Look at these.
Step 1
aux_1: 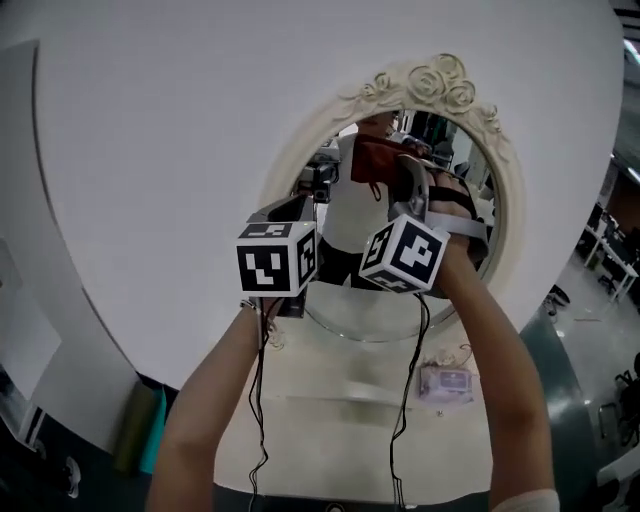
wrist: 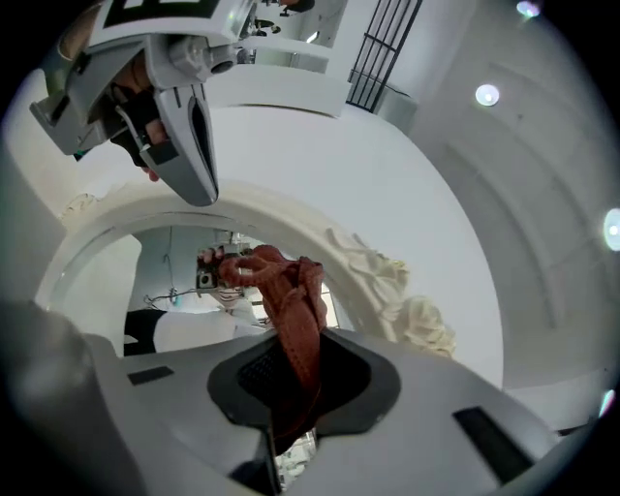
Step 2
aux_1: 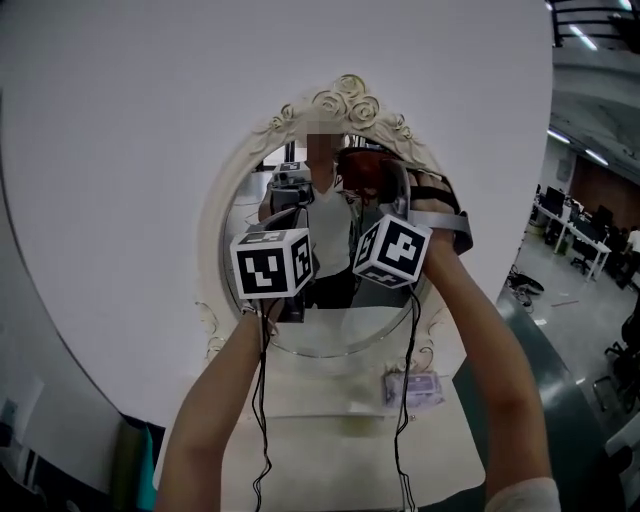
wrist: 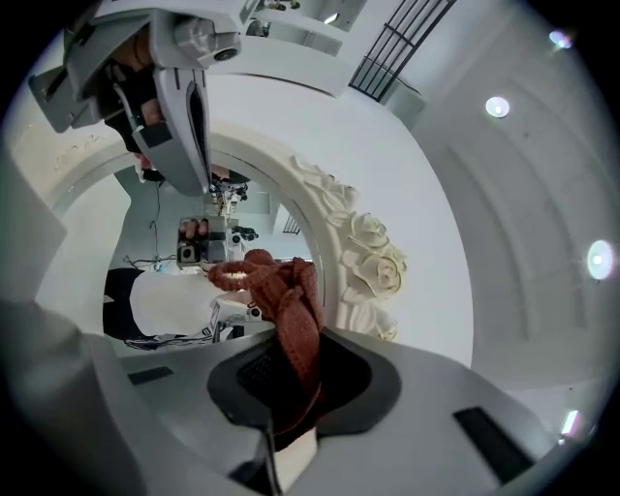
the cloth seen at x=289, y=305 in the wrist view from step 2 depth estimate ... 88 millimetres
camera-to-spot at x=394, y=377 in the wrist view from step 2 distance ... 40 millimetres
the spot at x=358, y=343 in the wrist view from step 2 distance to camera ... 71 millimetres
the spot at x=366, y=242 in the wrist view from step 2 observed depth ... 145 millimetres
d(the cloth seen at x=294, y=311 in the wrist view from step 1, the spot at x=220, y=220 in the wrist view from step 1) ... 175 millimetres
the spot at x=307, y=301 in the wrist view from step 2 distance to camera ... 93 millimetres
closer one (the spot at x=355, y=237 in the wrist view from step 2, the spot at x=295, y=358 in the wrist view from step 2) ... the spot at x=295, y=358 in the wrist view from step 2
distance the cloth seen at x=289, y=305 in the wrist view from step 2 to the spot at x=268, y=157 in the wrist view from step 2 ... 192 millimetres
